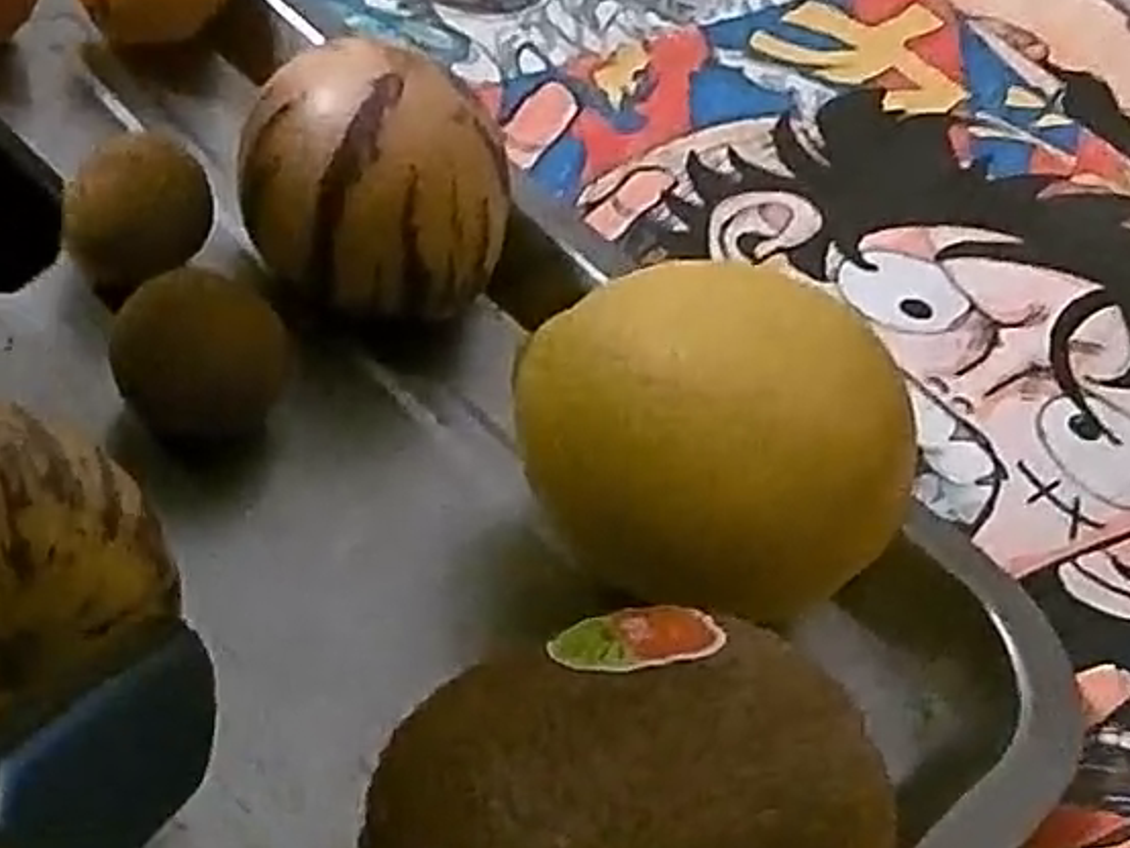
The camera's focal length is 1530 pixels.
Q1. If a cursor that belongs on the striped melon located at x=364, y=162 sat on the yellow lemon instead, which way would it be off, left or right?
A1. Right

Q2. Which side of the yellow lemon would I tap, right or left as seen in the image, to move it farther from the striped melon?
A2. Left

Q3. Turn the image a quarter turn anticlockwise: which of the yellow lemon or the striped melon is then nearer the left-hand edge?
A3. The striped melon

